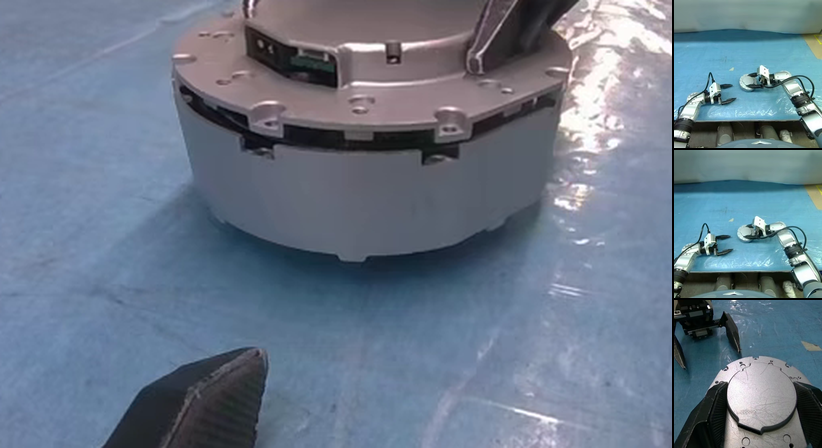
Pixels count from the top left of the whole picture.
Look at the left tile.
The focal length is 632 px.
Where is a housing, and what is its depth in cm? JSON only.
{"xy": [366, 184], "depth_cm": 12.3}
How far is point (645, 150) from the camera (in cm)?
19.8
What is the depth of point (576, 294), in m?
0.146
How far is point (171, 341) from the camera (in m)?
0.132
